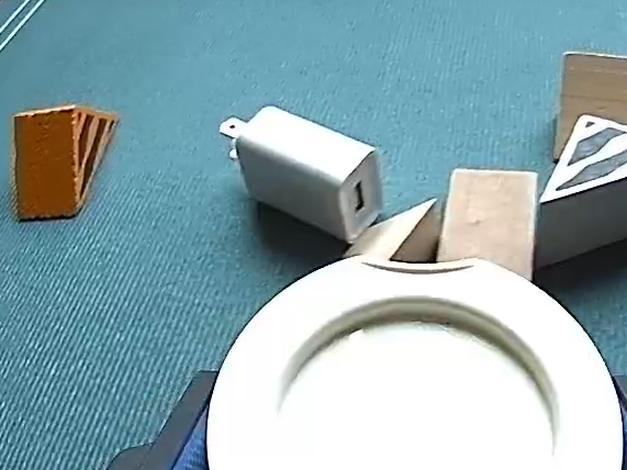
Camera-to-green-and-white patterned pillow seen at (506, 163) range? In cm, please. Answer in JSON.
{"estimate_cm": null}
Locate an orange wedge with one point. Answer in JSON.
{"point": [62, 161]}
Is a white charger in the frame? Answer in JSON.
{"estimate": true}
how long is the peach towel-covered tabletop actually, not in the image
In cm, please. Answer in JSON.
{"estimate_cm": null}
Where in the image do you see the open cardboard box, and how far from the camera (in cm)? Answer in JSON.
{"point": null, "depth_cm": null}
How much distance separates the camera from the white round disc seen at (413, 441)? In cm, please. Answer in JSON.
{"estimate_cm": 10.2}
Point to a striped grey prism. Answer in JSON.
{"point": [616, 183]}
